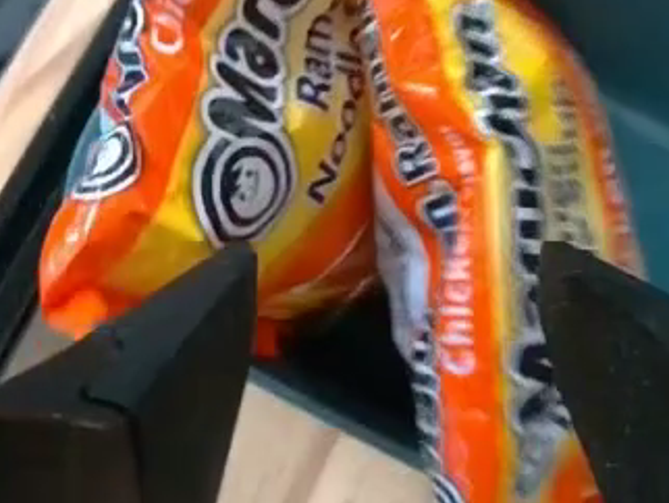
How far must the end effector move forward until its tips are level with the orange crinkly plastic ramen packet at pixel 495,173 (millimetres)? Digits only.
11
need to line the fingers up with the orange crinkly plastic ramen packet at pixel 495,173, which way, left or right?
right
